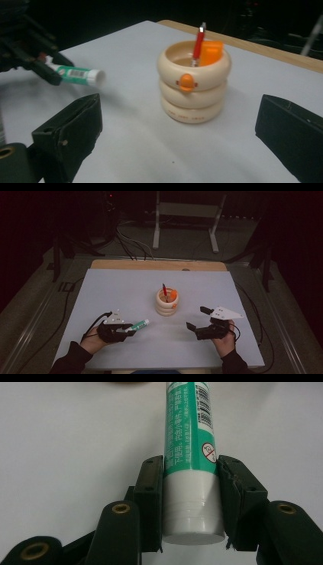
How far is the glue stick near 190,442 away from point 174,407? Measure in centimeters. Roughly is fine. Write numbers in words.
Two centimetres.

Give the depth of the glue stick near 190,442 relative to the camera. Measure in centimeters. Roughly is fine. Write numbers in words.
Nine centimetres.

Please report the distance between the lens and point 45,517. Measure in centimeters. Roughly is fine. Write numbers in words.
Sixteen centimetres.

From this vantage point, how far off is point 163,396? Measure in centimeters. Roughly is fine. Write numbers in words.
Twenty-three centimetres.

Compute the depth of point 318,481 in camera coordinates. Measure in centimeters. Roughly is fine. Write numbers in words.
Nineteen centimetres.

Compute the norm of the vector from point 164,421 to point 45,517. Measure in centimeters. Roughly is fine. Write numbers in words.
Thirteen centimetres.

